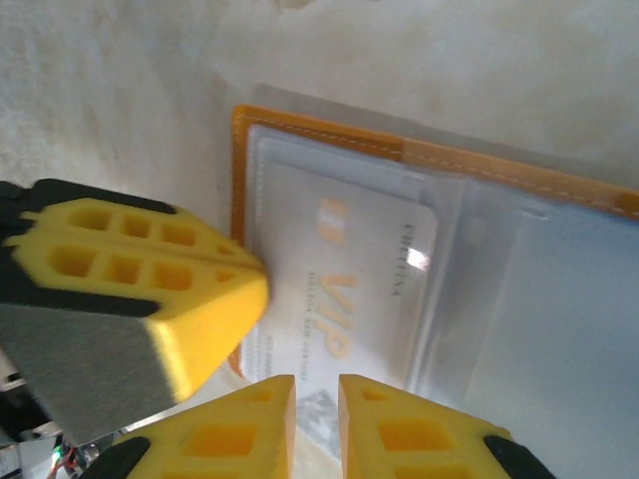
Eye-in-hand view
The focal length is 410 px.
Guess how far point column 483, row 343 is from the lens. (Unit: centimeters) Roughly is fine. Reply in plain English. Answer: The distance from the camera to point column 483, row 343 is 9 centimeters.
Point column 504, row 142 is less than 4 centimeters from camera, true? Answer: no
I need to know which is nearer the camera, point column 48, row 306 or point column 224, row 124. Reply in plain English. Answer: Depth-wise, of point column 48, row 306 and point column 224, row 124, the nearer is point column 48, row 306.
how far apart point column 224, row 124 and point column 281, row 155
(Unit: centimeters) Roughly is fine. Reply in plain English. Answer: A string stretched from point column 224, row 124 to point column 281, row 155 would measure 4 centimeters.
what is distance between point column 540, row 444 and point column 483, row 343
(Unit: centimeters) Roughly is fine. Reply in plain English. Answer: distance from point column 540, row 444 to point column 483, row 343 is roughly 2 centimeters
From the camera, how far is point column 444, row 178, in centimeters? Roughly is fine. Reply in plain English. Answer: In camera coordinates, point column 444, row 178 has a depth of 9 centimeters.
